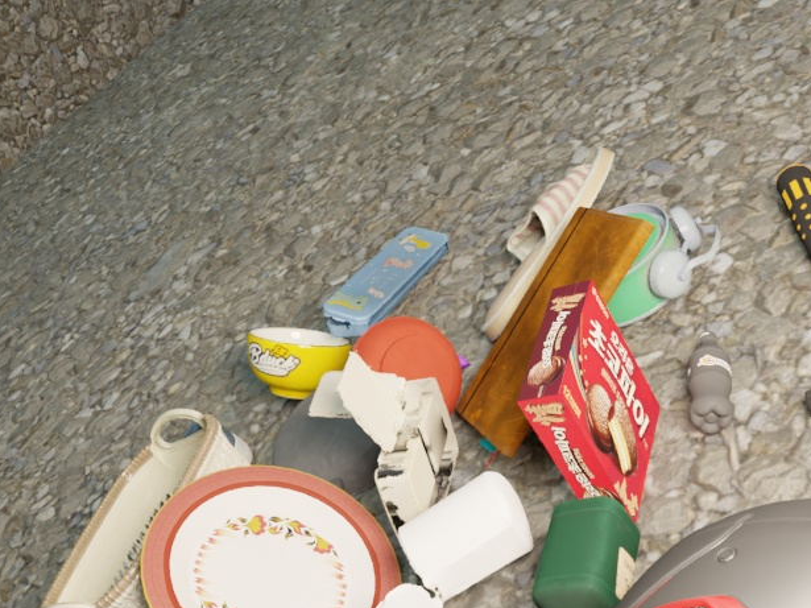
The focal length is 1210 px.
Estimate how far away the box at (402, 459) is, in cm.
110.0
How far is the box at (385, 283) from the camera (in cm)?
140.4
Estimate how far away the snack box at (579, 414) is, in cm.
99.6
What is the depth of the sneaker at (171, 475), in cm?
131.7
